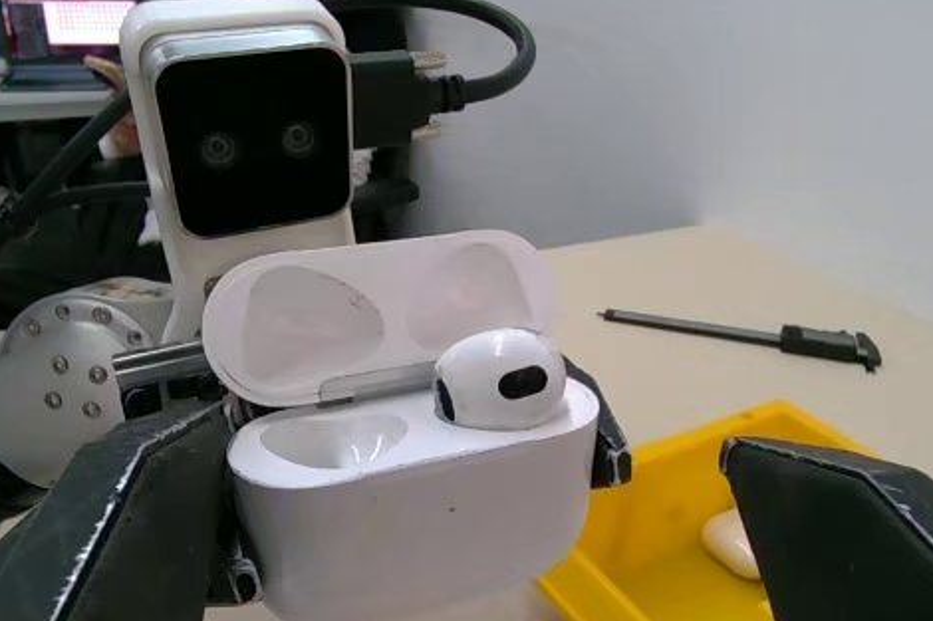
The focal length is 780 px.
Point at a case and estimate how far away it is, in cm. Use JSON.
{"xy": [382, 510], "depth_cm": 10.2}
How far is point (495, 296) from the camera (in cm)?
12.3
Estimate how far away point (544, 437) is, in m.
0.108
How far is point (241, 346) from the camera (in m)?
0.113
